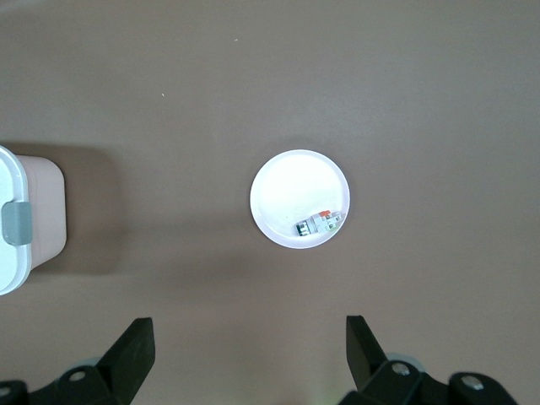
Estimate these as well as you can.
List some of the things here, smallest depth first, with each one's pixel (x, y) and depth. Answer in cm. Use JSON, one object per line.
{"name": "white plastic container", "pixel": [33, 226], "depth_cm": 51.6}
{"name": "white round plate", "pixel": [294, 186], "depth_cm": 61.8}

